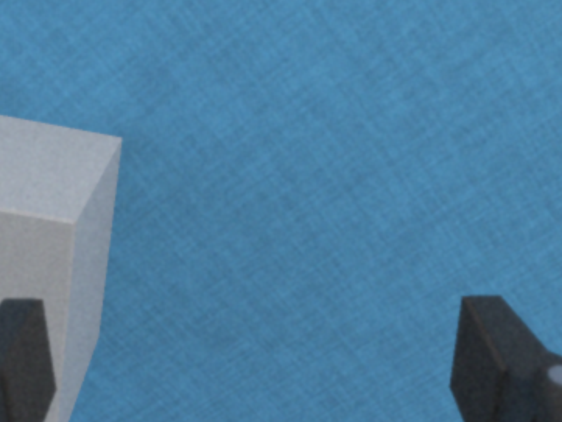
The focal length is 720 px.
The range from the camera to the spot at pixel <537, 276> is 26.3 centimeters.
From the lens, the spot at pixel <137, 192> is about 24.5 centimeters away.
The depth of the spot at pixel <495, 268> is 26.1 centimeters.
The range from the camera to the spot at pixel <112, 73> is 22.9 centimeters.
The distance between the lens and the spot at pixel <333, 262> is 25.8 centimeters.
In the depth comparison of the spot at pixel <319, 362> and the spot at pixel <35, 293>, the closer one is the spot at pixel <35, 293>.
The direct distance between the spot at pixel <35, 293> and the spot at pixel <333, 262> works out to 11.1 centimeters.
The distance of the spot at pixel <112, 73> from the spot at pixel <319, 362> is about 13.1 centimeters.
